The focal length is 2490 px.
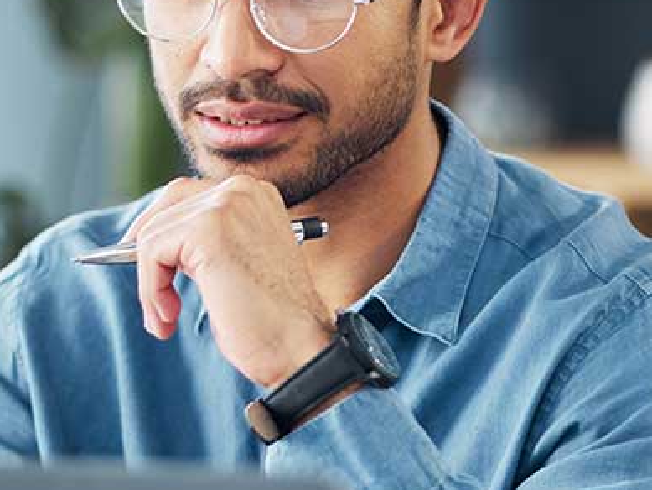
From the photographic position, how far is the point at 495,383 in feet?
4.86

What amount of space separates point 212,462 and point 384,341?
5.8 inches

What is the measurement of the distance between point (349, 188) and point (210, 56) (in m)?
0.15

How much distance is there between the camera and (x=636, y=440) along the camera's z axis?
138 centimetres

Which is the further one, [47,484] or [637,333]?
[637,333]

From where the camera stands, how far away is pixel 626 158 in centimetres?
308

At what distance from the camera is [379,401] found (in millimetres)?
1244

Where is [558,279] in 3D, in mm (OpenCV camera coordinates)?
(137, 20, 1499)

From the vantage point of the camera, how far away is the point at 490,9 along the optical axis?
10.8ft

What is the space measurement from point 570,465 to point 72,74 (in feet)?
8.38

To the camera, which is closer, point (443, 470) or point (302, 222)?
point (443, 470)

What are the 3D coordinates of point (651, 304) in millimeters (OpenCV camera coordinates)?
(185, 34, 1454)

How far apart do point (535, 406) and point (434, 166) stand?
0.71 feet

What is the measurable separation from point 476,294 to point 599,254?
78 mm

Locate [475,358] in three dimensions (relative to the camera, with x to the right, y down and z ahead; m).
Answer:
(0.09, 0.07, 1.50)

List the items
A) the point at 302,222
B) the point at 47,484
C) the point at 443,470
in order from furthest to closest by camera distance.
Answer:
the point at 302,222 > the point at 443,470 > the point at 47,484

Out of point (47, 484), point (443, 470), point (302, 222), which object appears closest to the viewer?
point (47, 484)

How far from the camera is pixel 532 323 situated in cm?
148

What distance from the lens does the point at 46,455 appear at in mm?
1553

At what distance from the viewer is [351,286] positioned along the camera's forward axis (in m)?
1.58

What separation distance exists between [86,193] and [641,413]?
250cm

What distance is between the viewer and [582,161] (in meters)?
3.06

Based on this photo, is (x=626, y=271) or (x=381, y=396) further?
(x=626, y=271)
